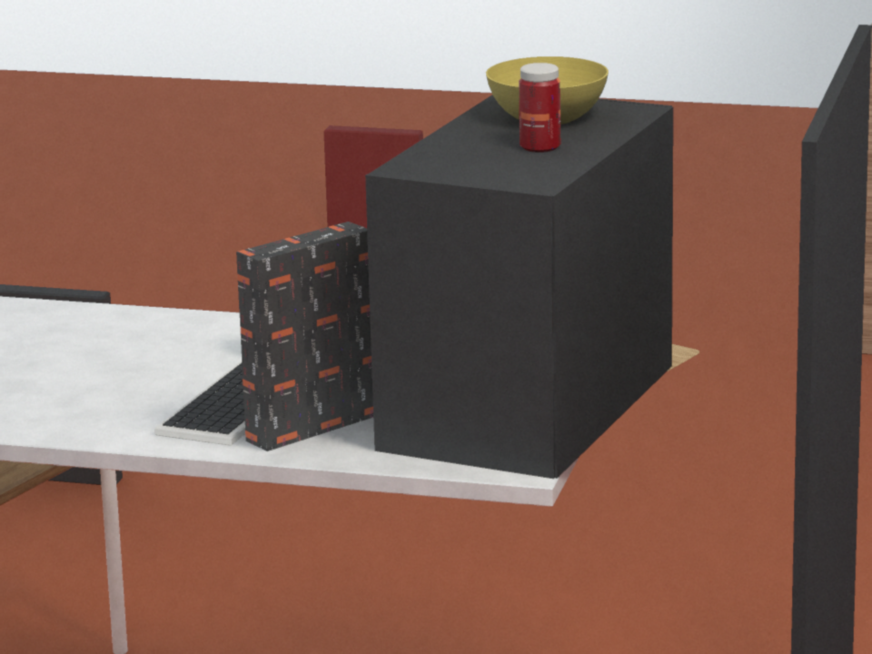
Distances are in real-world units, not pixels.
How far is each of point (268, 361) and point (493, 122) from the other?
51.3cm

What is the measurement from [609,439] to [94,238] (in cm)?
202.6

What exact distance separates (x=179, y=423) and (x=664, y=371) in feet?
2.563

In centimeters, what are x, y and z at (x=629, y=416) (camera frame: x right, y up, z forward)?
(44.3, -20.6, 656.8)

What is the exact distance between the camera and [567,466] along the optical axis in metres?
4.192

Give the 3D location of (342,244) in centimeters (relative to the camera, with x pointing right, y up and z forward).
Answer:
(-13.9, 12.3, 427.2)

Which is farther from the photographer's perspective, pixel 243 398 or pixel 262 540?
pixel 262 540

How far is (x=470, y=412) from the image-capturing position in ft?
13.716

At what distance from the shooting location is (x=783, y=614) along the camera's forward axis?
5.585m

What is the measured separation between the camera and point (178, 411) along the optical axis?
173.06 inches

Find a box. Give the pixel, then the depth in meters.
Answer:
(305, 335), 4.271 meters

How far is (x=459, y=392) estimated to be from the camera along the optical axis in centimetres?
417.8

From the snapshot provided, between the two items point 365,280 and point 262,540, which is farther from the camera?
point 262,540

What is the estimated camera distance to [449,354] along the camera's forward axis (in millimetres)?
4164

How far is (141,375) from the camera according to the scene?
4593 millimetres

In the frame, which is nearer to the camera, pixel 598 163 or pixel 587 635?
pixel 598 163

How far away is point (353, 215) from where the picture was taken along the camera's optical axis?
7.813 m

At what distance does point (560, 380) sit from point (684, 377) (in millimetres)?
2698
